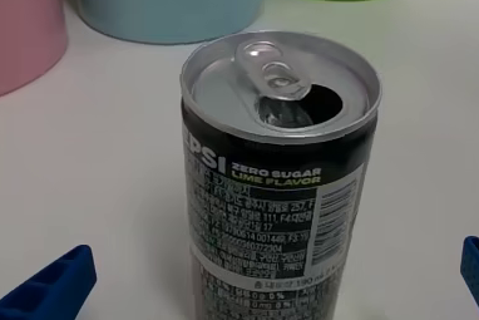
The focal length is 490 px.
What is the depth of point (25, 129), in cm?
27.0
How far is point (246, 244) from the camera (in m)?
0.128
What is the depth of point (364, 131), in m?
0.117
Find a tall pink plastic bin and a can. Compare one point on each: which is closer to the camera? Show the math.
Tall pink plastic bin: pixel (24, 26), depth ≈ 28.7 cm
Can: pixel (277, 152), depth ≈ 10.9 cm
Depths: 10.9 < 28.7
Answer: can
